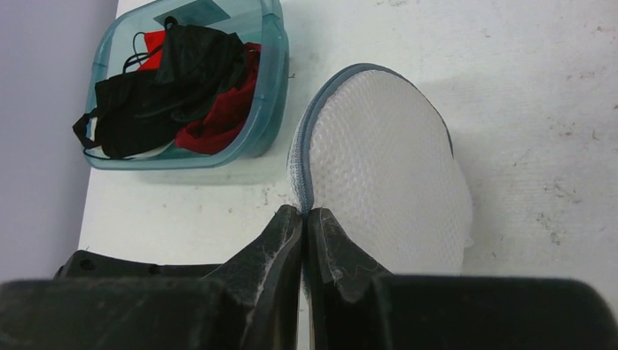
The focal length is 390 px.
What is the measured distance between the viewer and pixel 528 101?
35.5cm

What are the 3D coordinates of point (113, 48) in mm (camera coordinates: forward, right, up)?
(620, -319, 207)

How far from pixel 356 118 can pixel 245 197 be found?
0.359 m

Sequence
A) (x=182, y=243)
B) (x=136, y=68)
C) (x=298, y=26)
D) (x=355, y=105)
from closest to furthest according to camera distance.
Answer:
(x=355, y=105), (x=298, y=26), (x=182, y=243), (x=136, y=68)

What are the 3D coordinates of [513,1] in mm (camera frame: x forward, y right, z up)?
(375, 205, 174)

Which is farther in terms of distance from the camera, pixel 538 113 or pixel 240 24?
pixel 240 24

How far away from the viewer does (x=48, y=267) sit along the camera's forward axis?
0.698 m

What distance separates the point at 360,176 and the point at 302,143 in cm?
3.7

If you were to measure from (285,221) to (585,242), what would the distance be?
0.309 meters

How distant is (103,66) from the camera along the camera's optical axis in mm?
617

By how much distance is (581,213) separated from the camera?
32.1cm

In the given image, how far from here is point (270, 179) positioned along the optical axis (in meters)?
0.498

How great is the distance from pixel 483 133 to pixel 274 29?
25.2 centimetres

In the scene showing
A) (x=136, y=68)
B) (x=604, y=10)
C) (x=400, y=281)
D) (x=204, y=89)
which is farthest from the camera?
(x=136, y=68)

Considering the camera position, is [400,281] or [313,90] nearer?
[400,281]

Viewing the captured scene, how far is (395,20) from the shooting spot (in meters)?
0.441

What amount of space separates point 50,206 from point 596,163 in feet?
2.668

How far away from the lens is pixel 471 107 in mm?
382

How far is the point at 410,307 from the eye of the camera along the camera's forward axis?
0.107 ft

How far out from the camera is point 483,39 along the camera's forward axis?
38.5 cm

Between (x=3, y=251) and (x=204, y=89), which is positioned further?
(x=3, y=251)

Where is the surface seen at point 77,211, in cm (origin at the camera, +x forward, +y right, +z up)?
(74.2, -44.6, -7.0)

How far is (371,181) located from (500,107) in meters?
0.254
